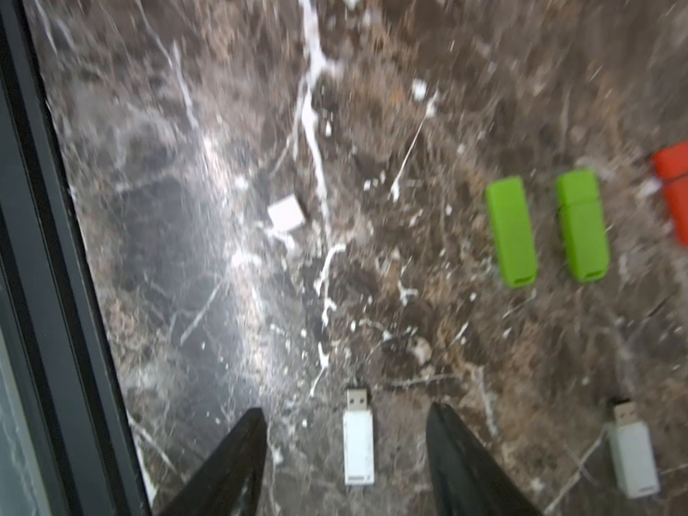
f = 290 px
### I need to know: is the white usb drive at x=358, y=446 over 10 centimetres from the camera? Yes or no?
yes

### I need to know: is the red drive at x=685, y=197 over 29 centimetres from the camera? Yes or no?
no

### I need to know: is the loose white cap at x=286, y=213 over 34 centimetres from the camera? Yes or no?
no

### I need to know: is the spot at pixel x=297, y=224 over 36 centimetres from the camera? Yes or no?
no

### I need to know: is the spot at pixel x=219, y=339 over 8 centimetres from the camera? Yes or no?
yes

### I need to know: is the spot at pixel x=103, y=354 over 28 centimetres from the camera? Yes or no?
no

